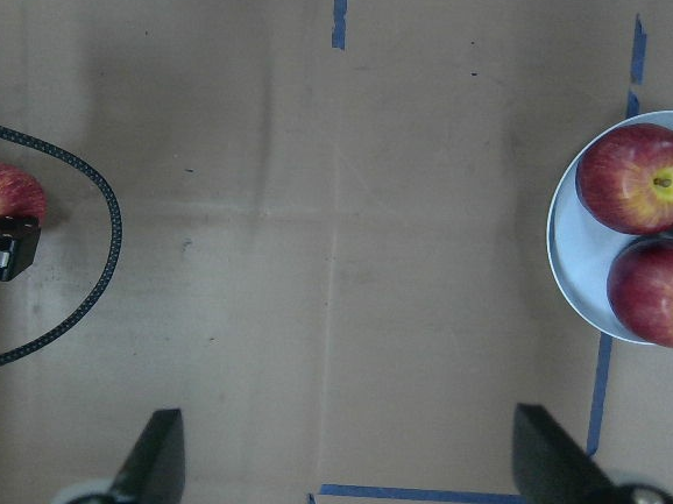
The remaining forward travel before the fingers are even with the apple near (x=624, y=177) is 21.4 centimeters.
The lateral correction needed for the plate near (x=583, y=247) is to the right.
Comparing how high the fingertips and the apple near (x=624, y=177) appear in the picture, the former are lower.
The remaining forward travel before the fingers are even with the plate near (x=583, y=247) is 27.4 centimeters.
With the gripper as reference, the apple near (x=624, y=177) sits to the right.
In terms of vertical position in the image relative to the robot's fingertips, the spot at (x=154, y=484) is further down.
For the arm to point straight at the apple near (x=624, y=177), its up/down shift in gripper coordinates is 6.9 centimeters up.
